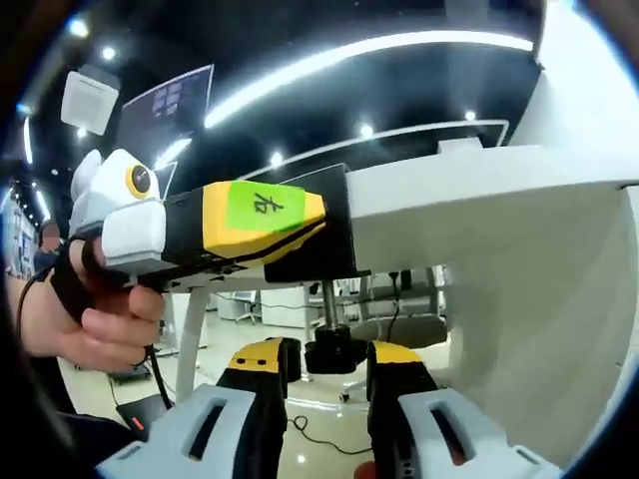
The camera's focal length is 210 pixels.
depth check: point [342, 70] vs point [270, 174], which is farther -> point [270, 174]
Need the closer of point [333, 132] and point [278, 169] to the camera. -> point [333, 132]
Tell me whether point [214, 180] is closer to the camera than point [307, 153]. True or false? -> false
